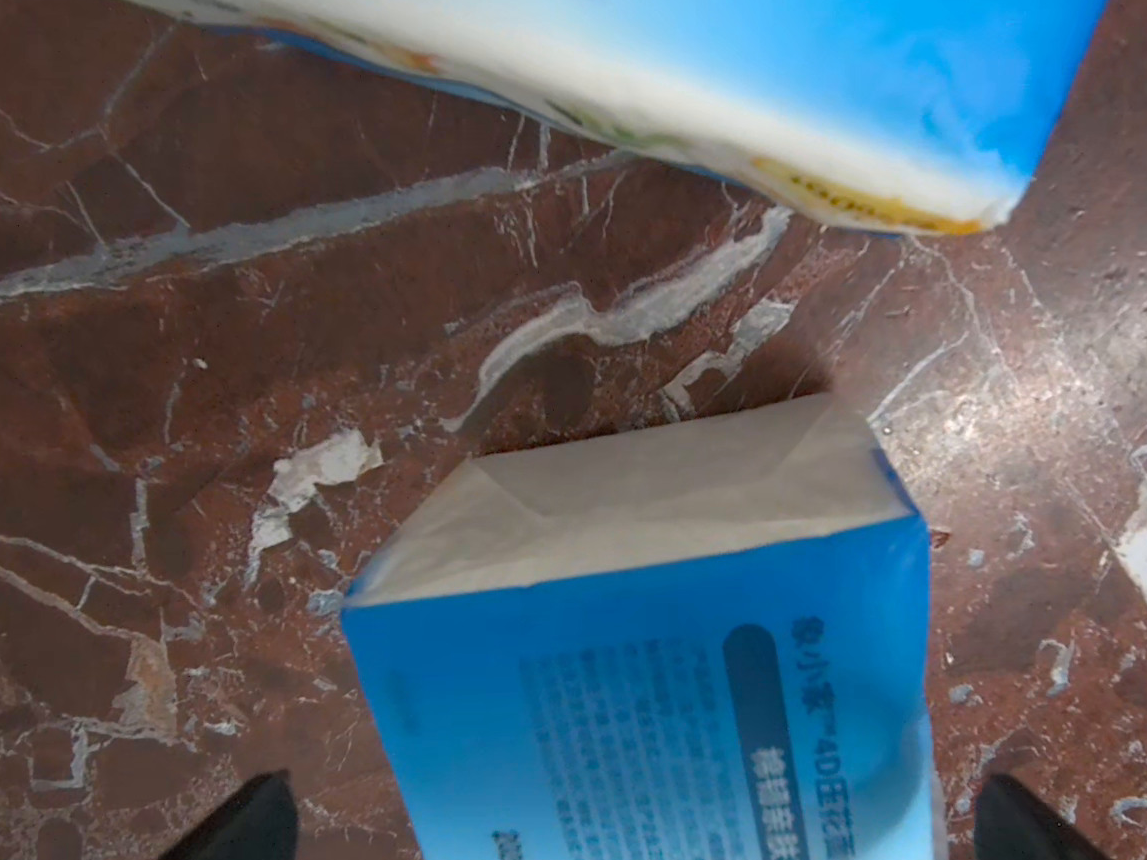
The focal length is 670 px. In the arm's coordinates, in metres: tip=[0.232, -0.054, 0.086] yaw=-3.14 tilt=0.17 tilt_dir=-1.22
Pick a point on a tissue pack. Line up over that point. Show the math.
Tissue pack: pixel (650, 716)
Spot straight below the gripper: (645, 774)
Error right in the image ≈ 0.000 m
Error up in the image ≈ 0.009 m
Image right, in the arm's axes = (cos(yaw), sin(yaw)) = (cos(-3.14), sin(-3.14)) = (-1.000, -0.002)
Image up, in the arm's axes = (-sin(yaw), cos(yaw)) = (0.002, -1.000)
Move = error right × image right + error up × image up = 0.000 × (-1.000, -0.002) + 0.009 × (0.002, -1.000) = (0.000, -0.009) m
Goal = tip + move = (0.232, -0.054) + (0.000, -0.009) = (0.232, -0.063) m
Length of the move = √(0.000² + (-0.009)²) = 0.009 m
Lined up before the move (within 0.02 m)? 0.009 < 0.02, so yes
